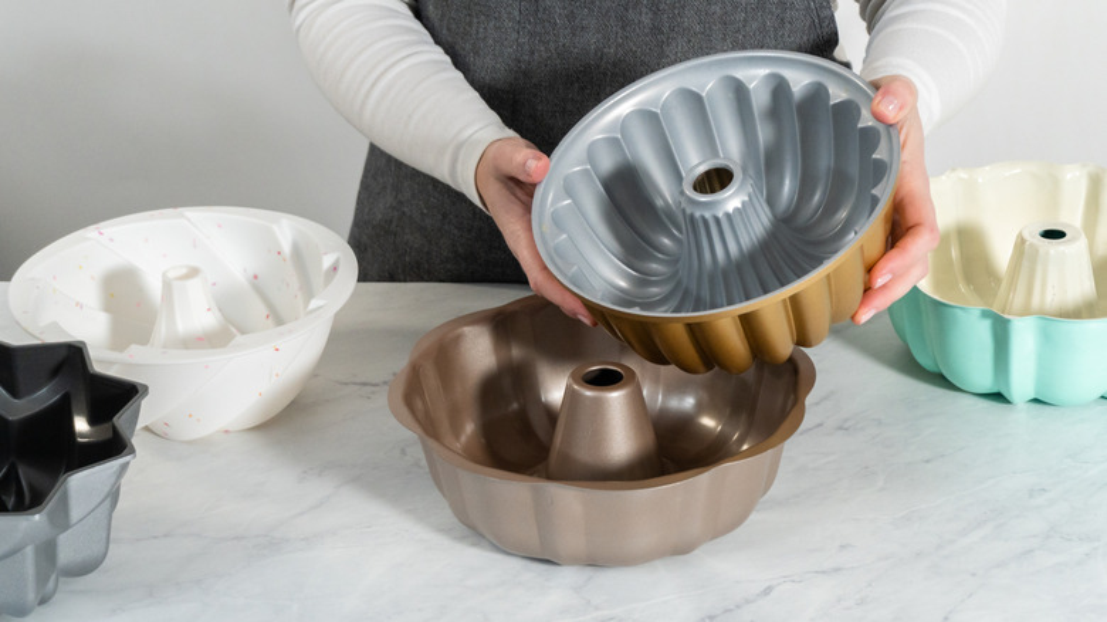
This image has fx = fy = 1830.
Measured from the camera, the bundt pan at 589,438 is 112cm away.
